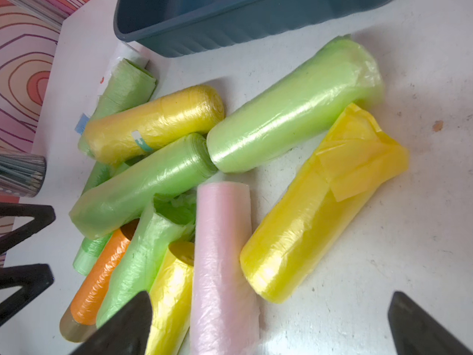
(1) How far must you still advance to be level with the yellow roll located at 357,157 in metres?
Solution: 0.086 m
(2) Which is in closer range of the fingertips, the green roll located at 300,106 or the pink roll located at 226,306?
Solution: the pink roll
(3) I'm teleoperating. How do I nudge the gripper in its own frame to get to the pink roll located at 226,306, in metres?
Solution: left 0.035 m, down 0.094 m, forward 0.066 m
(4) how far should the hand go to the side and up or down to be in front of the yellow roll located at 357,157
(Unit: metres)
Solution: right 0.056 m, up 0.017 m
